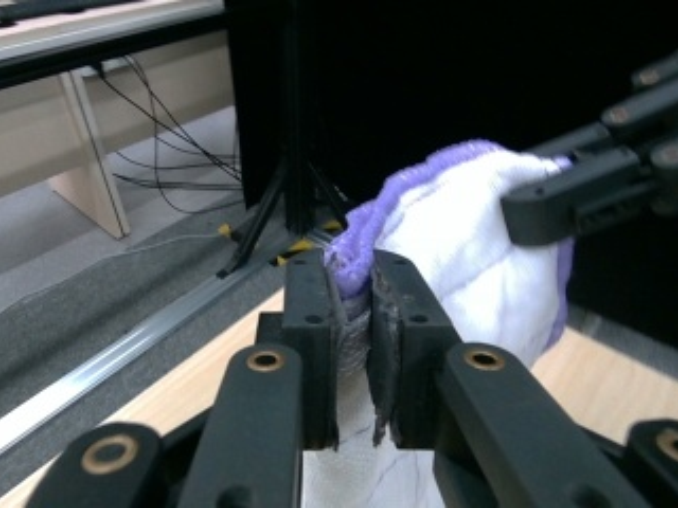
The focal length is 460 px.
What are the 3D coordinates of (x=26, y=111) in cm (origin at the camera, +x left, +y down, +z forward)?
(89.5, -41.1, 125.4)

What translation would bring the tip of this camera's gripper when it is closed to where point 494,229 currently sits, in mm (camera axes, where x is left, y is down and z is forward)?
(-49, -16, 42)

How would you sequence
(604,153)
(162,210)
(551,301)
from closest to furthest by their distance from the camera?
1. (604,153)
2. (551,301)
3. (162,210)

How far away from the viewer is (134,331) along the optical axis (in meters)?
1.312

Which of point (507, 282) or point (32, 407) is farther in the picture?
point (32, 407)

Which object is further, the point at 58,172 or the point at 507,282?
the point at 58,172

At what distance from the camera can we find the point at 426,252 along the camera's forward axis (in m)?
0.141

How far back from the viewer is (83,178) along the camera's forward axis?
159.0 cm

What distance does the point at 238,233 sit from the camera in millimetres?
1673

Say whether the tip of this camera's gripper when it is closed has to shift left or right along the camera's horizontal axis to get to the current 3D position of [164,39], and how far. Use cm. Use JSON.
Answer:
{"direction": "left", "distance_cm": 38.7}

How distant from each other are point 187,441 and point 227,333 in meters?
0.479

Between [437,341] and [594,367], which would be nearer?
[437,341]

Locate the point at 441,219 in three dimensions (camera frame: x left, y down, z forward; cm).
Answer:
(-3.2, -1.1, 14.7)

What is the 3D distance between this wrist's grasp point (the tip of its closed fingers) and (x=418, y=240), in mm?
36

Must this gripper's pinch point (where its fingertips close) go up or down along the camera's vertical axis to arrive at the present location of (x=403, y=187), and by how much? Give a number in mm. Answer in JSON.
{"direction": "up", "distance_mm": 30}

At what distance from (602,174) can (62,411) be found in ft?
4.297

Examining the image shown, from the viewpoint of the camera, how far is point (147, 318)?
1370 mm

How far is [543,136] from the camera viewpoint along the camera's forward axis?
1.040 metres

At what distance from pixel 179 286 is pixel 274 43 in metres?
0.802

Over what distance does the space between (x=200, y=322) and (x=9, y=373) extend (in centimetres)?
52.5

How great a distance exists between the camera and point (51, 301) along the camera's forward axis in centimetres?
140.2

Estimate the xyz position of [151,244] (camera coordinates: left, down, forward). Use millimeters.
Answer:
(685, -35, 1638)

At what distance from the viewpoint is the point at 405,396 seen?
7.8 centimetres

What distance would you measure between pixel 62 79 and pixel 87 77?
8.1 cm

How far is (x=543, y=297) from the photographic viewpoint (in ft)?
0.544

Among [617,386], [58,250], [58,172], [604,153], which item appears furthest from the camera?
[58,250]

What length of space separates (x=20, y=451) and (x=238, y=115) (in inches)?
41.18
